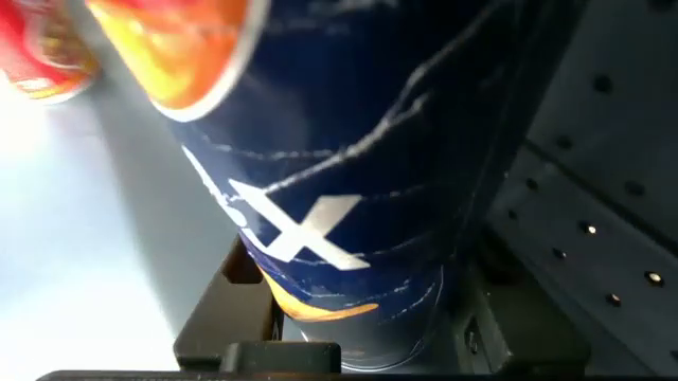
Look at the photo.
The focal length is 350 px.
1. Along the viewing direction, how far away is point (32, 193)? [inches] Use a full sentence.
Looking through the camera, point (32, 193) is about 10.0 in away.
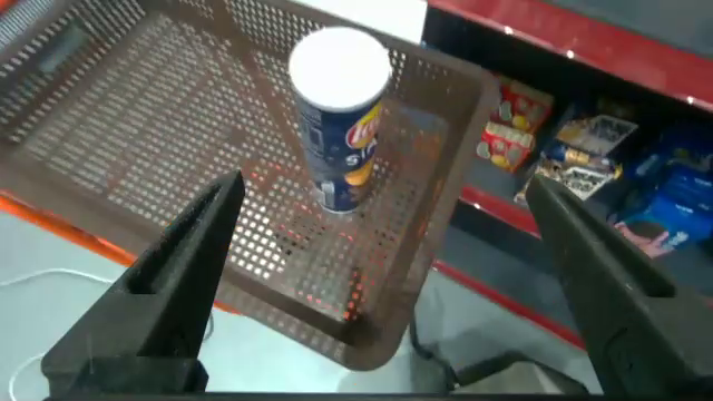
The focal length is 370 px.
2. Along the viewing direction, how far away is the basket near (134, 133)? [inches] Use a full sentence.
Looking through the camera, the basket near (134, 133) is about 18.4 in away.
